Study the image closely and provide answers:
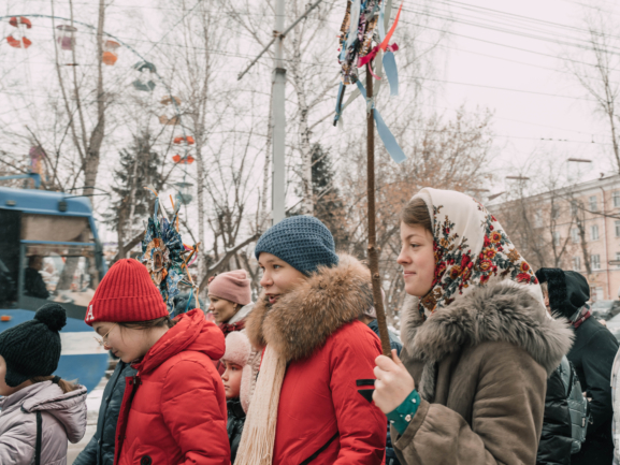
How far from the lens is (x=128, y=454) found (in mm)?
2103

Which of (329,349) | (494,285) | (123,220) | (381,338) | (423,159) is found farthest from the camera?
(423,159)

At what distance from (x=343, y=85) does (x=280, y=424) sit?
4.36 feet

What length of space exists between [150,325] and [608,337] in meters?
2.87

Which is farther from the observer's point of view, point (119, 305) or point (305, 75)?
point (305, 75)

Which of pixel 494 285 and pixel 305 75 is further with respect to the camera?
pixel 305 75

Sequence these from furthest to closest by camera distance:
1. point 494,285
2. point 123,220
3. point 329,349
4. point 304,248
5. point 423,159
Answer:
1. point 423,159
2. point 123,220
3. point 304,248
4. point 329,349
5. point 494,285

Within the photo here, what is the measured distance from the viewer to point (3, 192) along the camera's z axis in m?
7.30

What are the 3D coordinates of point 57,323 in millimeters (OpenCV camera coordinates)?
(-1290, 467, 2761)

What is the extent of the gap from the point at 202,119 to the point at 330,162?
3.86 m

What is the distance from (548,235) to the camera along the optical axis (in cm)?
4780

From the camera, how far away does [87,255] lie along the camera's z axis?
7.83 meters

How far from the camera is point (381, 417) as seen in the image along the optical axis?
1.83 m

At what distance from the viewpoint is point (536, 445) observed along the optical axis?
1.36m

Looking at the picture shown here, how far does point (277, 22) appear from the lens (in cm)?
911

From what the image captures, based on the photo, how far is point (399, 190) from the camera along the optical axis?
13952 mm

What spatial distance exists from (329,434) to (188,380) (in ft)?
1.91

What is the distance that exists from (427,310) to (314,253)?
0.69m

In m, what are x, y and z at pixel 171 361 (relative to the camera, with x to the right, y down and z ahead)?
(-0.55, 0.51, 2.12)

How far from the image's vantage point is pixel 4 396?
2.70 metres

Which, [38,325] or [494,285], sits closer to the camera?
[494,285]

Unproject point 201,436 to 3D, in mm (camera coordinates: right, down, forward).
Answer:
(-393, 742, 1947)

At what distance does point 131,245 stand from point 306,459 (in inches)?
449
